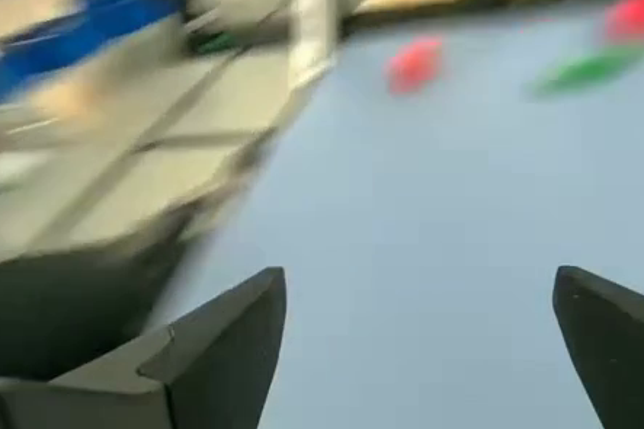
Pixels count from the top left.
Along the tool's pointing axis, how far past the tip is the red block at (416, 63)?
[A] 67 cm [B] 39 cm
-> B
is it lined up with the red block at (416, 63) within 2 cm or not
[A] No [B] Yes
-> A
